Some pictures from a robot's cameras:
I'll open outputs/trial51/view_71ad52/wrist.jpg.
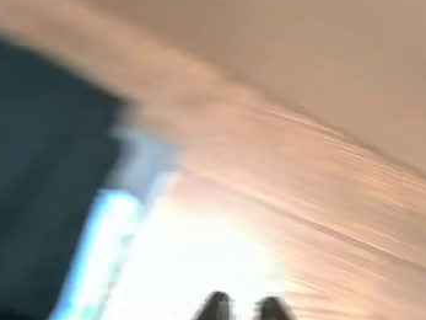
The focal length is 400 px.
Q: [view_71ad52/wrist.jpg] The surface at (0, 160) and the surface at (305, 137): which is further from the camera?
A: It's the surface at (305, 137).
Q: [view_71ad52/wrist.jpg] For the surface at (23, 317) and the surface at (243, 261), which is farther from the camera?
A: It would be the surface at (243, 261).
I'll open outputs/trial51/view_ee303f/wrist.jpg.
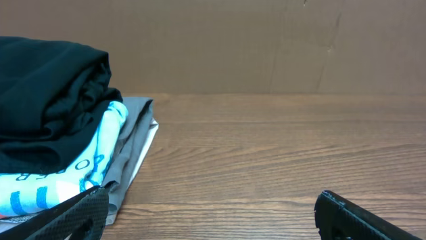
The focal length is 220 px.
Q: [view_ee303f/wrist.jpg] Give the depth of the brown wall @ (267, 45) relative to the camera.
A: Roughly 56.4 cm.
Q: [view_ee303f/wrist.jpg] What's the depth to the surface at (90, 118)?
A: About 28.6 cm.
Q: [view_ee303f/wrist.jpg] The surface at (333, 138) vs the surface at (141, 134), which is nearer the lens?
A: Pretty sure it's the surface at (141, 134).
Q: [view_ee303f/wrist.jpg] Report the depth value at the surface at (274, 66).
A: Its depth is about 59.5 cm.
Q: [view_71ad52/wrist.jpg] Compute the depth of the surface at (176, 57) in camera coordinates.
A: The surface at (176, 57) sits about 56.3 cm away.
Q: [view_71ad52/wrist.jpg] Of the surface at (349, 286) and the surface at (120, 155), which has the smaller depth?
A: The surface at (120, 155) is the nearer one.
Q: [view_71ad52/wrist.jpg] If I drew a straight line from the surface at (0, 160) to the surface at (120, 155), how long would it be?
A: Straight line: 11.1 cm.
